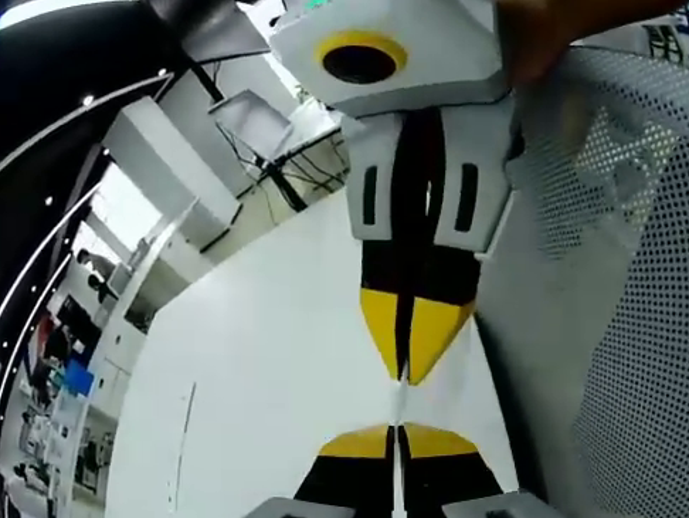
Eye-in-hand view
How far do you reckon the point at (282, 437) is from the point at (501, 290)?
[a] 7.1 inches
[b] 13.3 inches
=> b
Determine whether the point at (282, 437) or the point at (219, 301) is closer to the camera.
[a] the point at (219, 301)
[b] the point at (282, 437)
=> b
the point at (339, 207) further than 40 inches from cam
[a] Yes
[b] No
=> b
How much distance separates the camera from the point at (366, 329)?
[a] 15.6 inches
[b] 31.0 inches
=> a
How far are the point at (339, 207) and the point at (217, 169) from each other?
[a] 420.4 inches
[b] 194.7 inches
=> b
